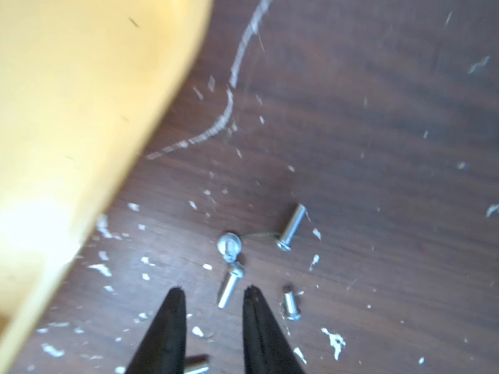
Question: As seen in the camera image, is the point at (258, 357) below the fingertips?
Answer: yes

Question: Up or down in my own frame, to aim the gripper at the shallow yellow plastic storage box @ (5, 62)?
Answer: up

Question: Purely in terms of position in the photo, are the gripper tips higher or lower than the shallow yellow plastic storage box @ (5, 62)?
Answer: lower

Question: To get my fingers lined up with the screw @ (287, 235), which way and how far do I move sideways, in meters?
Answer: 0.039 meters to the right

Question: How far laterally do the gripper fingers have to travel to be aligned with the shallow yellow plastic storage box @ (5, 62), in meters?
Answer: 0.104 meters to the left

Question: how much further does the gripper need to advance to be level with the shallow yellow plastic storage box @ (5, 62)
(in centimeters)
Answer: 7.8 centimeters

